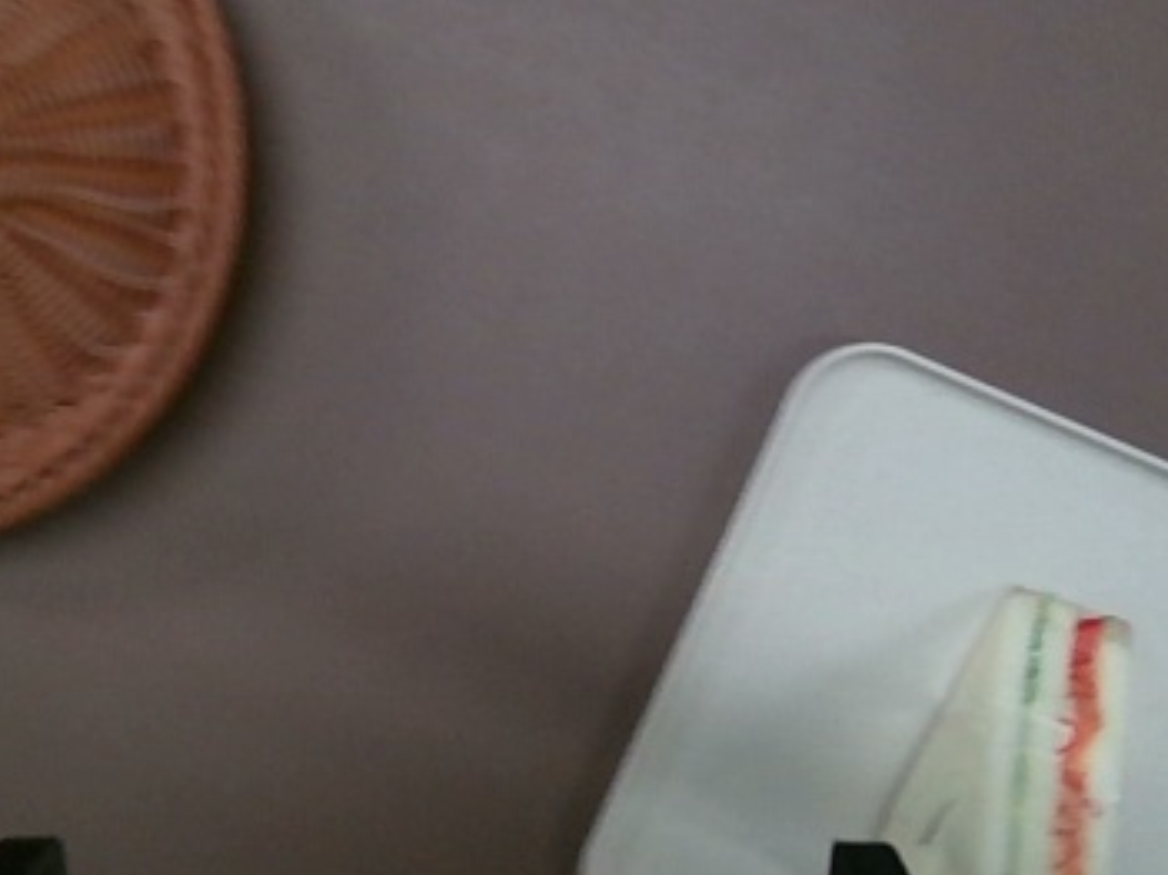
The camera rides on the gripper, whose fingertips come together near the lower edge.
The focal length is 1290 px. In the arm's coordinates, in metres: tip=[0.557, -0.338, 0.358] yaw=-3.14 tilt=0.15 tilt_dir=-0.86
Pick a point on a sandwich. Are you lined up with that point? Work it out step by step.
Sandwich: at (1033, 776)
Where the gripper would land: (606, 523)
Error right in the image ≈ 0.166 m
Error up in the image ≈ -0.098 m
Image right, in the arm's axes = (cos(yaw), sin(yaw)) = (cos(-3.14), sin(-3.14)) = (-1.000, -0.002)
Image up, in the arm's axes = (-sin(yaw), cos(yaw)) = (0.002, -1.000)
Move = error right · image right + error up · image up = 0.166 · (-1.000, -0.002) + (-0.098) · (0.002, -1.000) = (-0.166, 0.098) m
New position = tip + move = (0.557, -0.338) + (-0.166, 0.098) = (0.391, -0.240) m
Length of the move = √((-0.166)² + 0.098²) = 0.193 m
Lined up (within 0.02 m)? 0.193 ≥ 0.02, so no
